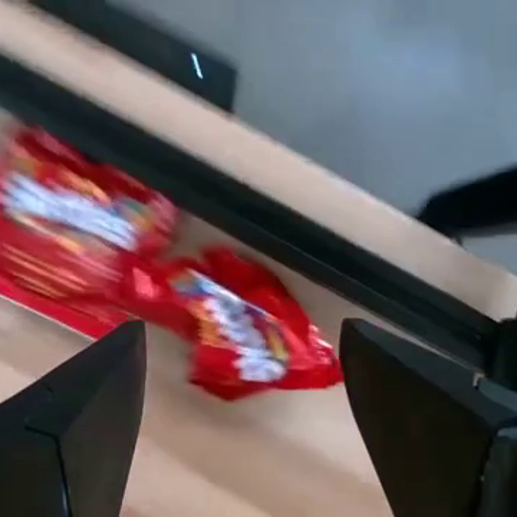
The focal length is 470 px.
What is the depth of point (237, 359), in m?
0.177
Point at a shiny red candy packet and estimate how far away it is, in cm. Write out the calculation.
Location: (217, 299)
Endpoints: (191, 365), (282, 284)
Size in the image = √((282 − 191)² + (365 − 284)²) = 122 px
Actual size ≈ 4.9 cm
Distance from the camera = focal length × actual size ÷ size in the image = 470 × 4.9 ÷ 122 = 18.9 cm
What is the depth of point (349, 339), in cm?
9.9
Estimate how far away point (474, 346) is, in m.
0.185
